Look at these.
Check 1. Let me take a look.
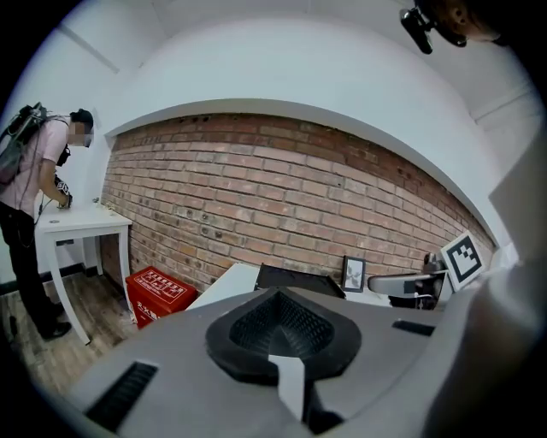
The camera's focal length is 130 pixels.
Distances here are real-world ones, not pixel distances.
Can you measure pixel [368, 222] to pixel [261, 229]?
488 mm
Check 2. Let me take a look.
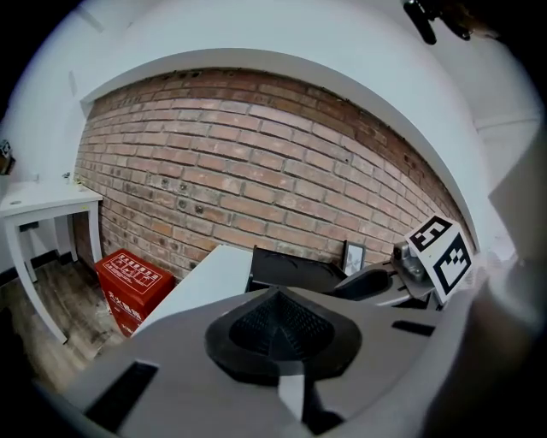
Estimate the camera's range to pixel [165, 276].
432 mm
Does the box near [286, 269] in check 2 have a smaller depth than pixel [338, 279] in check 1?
yes
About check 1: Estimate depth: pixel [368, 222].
514 mm
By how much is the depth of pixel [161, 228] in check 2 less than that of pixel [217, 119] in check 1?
120 mm
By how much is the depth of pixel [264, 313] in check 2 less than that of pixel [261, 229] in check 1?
464 mm
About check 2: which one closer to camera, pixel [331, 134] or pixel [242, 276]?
pixel [242, 276]
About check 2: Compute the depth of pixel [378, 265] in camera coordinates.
173 mm
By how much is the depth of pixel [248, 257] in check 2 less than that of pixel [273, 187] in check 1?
123 mm
